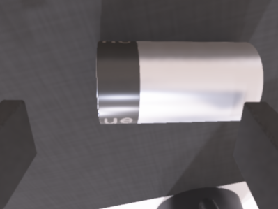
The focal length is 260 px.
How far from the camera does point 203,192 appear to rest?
20.2 cm

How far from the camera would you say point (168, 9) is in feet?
0.347

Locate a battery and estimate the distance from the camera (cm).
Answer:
[176,81], 9.3 cm

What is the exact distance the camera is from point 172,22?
11.0 centimetres

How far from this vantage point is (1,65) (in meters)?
0.116

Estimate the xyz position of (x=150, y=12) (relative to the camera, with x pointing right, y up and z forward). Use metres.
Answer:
(0.005, 0.036, 0.106)

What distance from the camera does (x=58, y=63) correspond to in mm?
118

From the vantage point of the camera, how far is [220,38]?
117mm

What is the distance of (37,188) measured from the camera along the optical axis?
0.185m

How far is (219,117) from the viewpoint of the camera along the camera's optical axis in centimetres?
10.4

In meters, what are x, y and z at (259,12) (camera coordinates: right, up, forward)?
(0.050, 0.038, 0.110)
